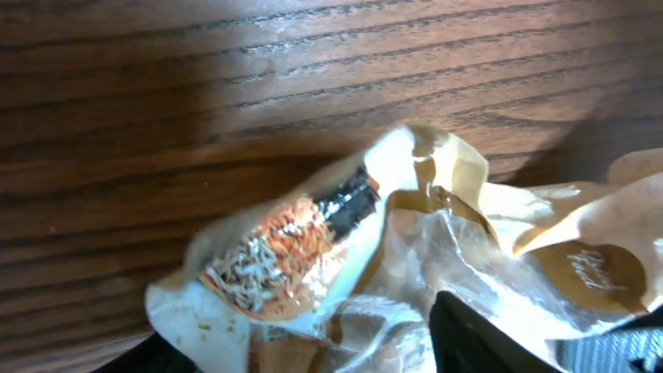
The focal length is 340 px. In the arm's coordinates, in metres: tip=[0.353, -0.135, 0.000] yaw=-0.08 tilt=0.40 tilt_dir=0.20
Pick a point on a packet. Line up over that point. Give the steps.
Packet: pixel (263, 276)
Going straight down, the gripper lands at: (329, 306)
Gap right in the image ≈ -0.020 m
Gap up in the image ≈ 0.024 m
Image right, in the arm's axes = (cos(yaw), sin(yaw)) = (cos(-0.08), sin(-0.08)) = (0.997, -0.080)
Image up, in the arm's axes = (-sin(yaw), cos(yaw)) = (0.080, 0.997)
Move = gap right × image right + gap up × image up = -0.020 × (0.997, -0.080) + 0.024 × (0.080, 0.997) = (-0.018, 0.026) m
Goal = tip + move = (0.353, -0.135) + (-0.018, 0.026) = (0.335, -0.109) m
Length of the move = √((-0.018)² + 0.026²) = 0.032 m
Lined up before the move (within 0.02 m)? 0.032 ≥ 0.02, so no
